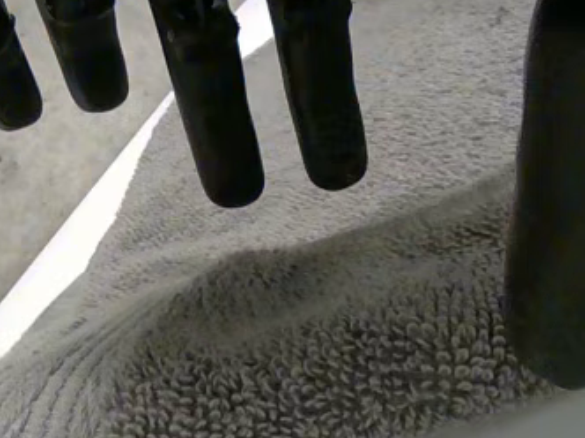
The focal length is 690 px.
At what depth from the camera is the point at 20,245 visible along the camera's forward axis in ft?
2.005

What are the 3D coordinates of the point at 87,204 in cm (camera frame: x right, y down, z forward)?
(-18.9, -1.2, 64.7)

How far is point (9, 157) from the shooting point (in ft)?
2.078

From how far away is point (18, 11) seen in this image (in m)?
0.692

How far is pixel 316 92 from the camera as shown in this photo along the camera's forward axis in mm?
160

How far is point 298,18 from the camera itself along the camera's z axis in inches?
6.04

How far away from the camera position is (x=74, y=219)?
635 mm

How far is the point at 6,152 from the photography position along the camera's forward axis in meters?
0.633

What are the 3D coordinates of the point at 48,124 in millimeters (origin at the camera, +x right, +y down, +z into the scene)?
(-231, -89, 673)

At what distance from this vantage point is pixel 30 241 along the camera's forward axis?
2.035 feet

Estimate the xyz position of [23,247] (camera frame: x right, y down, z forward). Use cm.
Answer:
(-23.6, 2.5, 61.3)

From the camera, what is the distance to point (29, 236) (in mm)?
620
